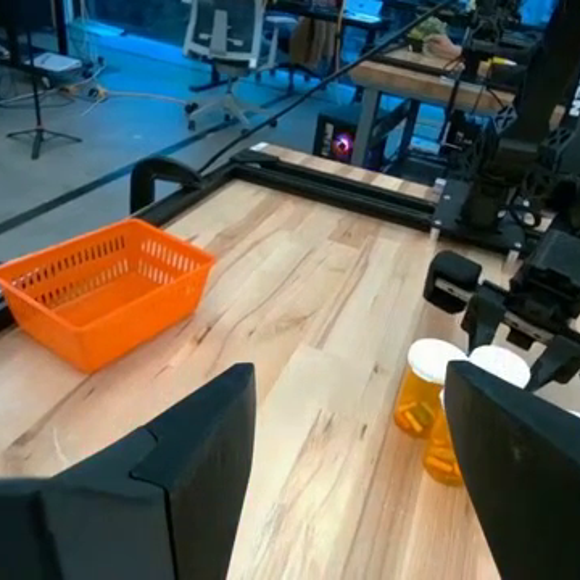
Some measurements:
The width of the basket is 15cm.
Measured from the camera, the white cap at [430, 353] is 38cm away.
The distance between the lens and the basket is 49cm.
